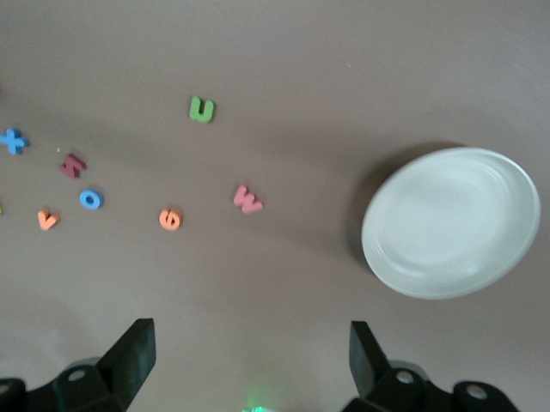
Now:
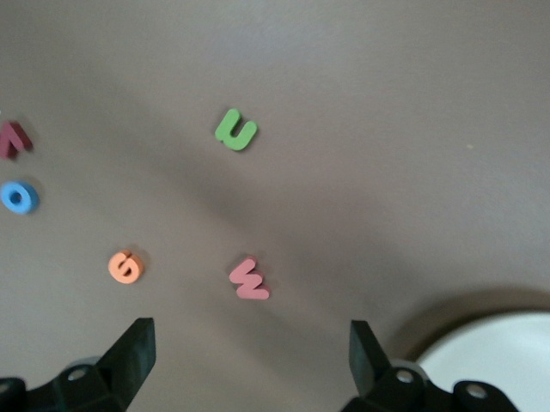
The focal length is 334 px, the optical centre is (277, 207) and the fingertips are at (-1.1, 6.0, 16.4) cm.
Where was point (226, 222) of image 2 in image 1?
[219, 168]
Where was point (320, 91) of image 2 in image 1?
[244, 65]
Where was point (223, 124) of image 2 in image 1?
[192, 108]
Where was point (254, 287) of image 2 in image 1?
[252, 203]
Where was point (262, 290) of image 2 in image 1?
[258, 204]
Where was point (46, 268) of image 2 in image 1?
[123, 237]
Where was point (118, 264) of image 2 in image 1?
[165, 219]
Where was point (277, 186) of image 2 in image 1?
[240, 135]
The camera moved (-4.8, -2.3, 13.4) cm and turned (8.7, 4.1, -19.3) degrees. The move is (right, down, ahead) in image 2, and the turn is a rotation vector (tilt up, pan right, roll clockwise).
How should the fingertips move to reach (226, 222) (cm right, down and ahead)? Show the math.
Match in image 1: (219, 168)
Lens distortion: small
Without the rotation = (219, 168) rotated by (-8.7, -4.1, 19.3) degrees = (203, 197)
Disparity in y = 197 − 222 = -25 px
Pixels from centre = 197 − 207 = -10 px
Depth = (focal length × move down − pixels from centre × move ahead) ÷ disparity = (334 × (-2.3) − (-10) × 13.4) ÷ (-25) = (-768.2 − (-134)) ÷ (-25) = -634.2 ÷ (-25) = 25.4 cm
Right of the camera = (x − centre x) × depth ÷ focal length = (226 − 277) × 25.4 ÷ 334 = -3.9 cm
Down from the camera = (y − centre y) × depth ÷ focal length = (222 − 207) × 25.4 ÷ 334 = 1.1 cm
From the fingertips = (right, down, depth) − fingertips = (-3.9, 1.1, 25.4) − (-1.1, 6.0, 16.4) = (-2.8, -4.9, 9.0) cm
Would closing now pinch that exact spot? no
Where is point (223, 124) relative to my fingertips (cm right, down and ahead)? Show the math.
Match in image 1: (192, 108)
Lens distortion: small
Without the rotation = (192, 108) rotated by (-8.7, -4.1, 19.3) degrees = (199, 133)
Disparity in x = 199 − 223 = -24 px
Pixels from centre = 199 − 277 = -78 px
Depth = (focal length × move right − pixels from centre × move ahead) ÷ disparity = (334 × (-4.8) − (-78) × 13.4) ÷ (-24) = (-1603.2 − (-1045.2)) ÷ (-24) = -558 ÷ (-24) = 23.2 cm
Right of the camera = (x − centre x) × depth ÷ focal length = (223 − 277) × 23.2 ÷ 334 = -3.8 cm
Down from the camera = (y − centre y) × depth ÷ focal length = (124 − 207) × 23.2 ÷ 334 = -5.8 cm
From the fingertips = (right, down, depth) − fingertips = (-3.8, -5.8, 23.2) − (-1.1, 6.0, 16.4) = (-2.7, -11.8, 6.8) cm
Would closing now pinch that exact spot? no
